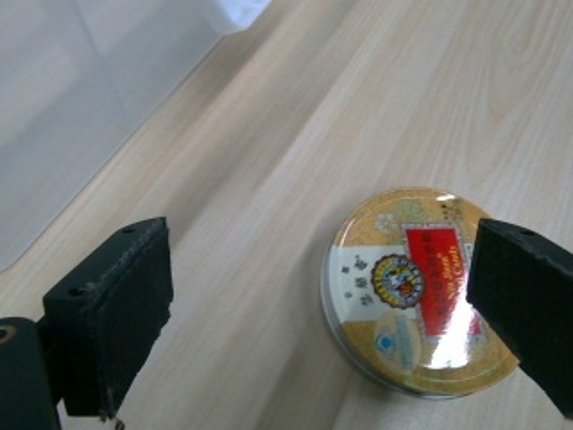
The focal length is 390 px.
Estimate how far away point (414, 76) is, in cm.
20.0
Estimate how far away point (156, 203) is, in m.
0.160
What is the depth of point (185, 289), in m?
0.146
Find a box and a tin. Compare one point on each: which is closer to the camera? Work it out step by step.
Box: at (15, 135), depth ≈ 16.9 cm
Tin: at (418, 291), depth ≈ 12.6 cm
Compare the depths: 12.6 < 16.9
Answer: tin
